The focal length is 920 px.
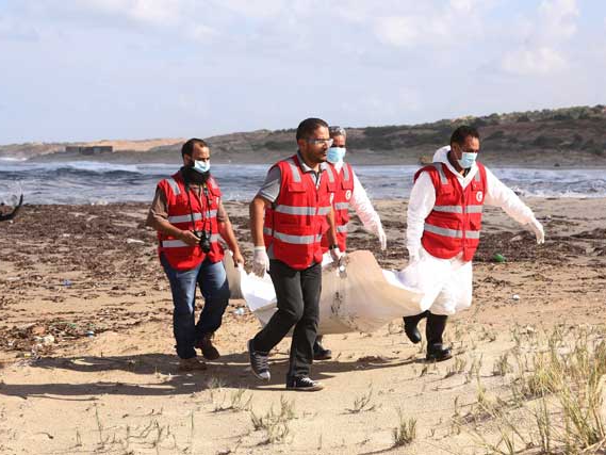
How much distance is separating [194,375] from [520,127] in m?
50.1

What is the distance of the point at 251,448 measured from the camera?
17.6ft

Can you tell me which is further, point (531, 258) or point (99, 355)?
point (531, 258)

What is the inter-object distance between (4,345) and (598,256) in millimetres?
9636

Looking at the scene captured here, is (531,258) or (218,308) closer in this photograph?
(218,308)

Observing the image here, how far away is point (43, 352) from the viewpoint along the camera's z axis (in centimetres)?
846

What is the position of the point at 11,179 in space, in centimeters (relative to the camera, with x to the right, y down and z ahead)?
(-1315, -216, 4141)

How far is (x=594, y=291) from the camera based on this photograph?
11.4 meters

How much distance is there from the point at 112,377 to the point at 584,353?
3.68 meters

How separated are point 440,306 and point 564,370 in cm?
145

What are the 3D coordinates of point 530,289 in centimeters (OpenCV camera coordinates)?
(291, 79, 1165)

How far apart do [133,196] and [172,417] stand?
89.8 ft

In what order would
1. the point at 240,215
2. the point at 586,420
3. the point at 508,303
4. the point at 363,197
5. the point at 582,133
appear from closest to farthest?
1. the point at 586,420
2. the point at 363,197
3. the point at 508,303
4. the point at 240,215
5. the point at 582,133

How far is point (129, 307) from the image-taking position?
10799mm

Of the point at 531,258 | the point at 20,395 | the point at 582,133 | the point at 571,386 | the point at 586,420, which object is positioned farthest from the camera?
the point at 582,133

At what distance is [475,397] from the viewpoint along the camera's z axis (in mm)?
5963

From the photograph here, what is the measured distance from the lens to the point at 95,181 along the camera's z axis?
137 feet

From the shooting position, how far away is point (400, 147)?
191ft

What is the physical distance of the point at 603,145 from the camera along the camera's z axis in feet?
148

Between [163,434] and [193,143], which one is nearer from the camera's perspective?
[163,434]

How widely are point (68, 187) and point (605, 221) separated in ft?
82.5

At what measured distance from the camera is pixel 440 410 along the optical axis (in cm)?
581

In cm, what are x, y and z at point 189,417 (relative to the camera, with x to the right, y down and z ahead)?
(-76, 126, 610)
